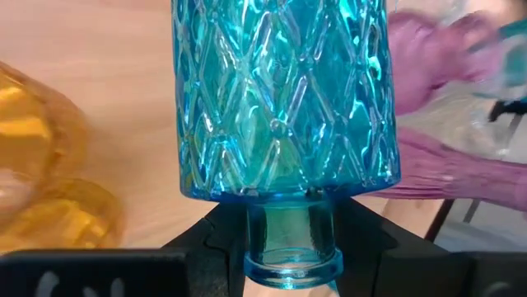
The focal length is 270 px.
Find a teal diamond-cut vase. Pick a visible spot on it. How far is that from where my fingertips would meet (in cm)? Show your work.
Where the fingertips would meet: at (290, 197), depth ≈ 11.0 cm
Teal diamond-cut vase: at (288, 143), depth ≈ 6.7 cm
Ahead = object depth − fingertip depth = 6.7 − 11.0 = -4.3 cm
Right of the fingertips ≈ -0.4 cm
Down from the fingertips ≈ -2.1 cm
Distance = √(ahead² + right² + down²) = √((-4.3)² + (-0.4)² + (-2.1)²) = 4.8 cm
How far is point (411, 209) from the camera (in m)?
0.364
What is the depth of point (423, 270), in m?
0.048
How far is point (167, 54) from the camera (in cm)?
19.2
